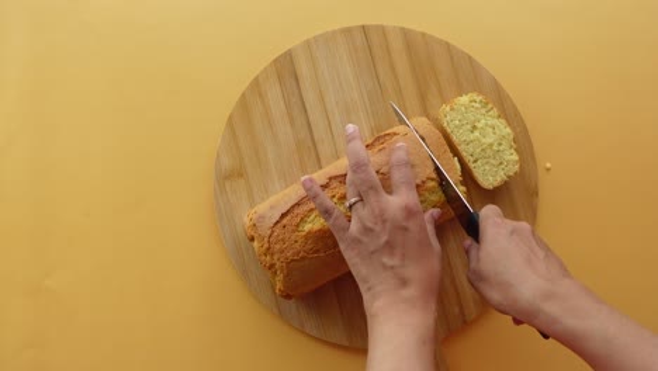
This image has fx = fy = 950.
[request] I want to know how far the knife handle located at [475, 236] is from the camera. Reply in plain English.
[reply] In this image, the depth of the knife handle located at [475, 236] is roughly 834mm.
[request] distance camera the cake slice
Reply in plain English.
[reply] From the lens, the cake slice is about 900mm away.
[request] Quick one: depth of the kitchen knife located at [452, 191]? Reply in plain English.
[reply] The distance between the lens and the kitchen knife located at [452, 191] is 862mm.
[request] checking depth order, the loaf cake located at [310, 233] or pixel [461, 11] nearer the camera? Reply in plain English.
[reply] Between the loaf cake located at [310, 233] and pixel [461, 11], the one more in the foreground is the loaf cake located at [310, 233].
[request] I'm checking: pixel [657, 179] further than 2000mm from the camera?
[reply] Nope
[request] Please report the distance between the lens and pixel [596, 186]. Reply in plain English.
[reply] Relative to the camera, pixel [596, 186] sits at a depth of 969mm.
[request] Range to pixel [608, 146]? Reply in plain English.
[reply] Along the camera's viewing axis, pixel [608, 146] is 977mm out.
